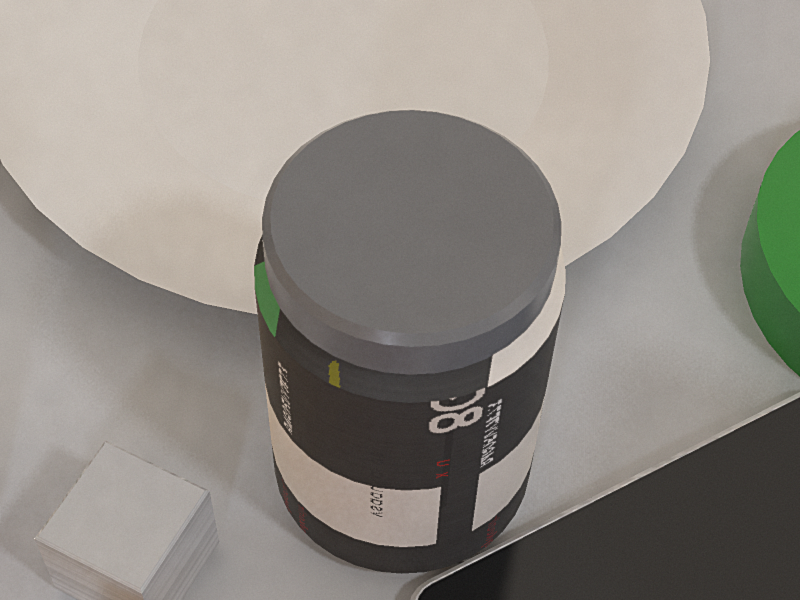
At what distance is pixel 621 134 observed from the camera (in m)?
0.473

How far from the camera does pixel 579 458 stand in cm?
41.9

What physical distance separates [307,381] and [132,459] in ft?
0.252

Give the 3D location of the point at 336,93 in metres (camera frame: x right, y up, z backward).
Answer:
(-0.022, 0.070, -0.494)

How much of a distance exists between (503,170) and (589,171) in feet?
0.458

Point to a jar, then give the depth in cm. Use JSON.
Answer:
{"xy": [407, 334], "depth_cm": 30.4}

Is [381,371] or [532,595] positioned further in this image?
[532,595]

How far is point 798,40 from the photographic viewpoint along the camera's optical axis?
51.8 cm

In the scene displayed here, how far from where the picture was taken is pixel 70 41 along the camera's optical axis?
49.6 centimetres

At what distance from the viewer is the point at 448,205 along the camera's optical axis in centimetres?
32.4

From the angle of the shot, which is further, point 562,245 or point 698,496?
point 562,245

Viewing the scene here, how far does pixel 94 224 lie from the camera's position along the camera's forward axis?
17.43 inches

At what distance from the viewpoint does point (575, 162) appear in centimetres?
46.9

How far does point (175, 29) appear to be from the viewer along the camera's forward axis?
51.0cm

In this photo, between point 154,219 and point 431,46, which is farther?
point 431,46

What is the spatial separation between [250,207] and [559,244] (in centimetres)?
16.5

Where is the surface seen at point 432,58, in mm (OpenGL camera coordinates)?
(11, 84, -504)

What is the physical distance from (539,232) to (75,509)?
0.143m
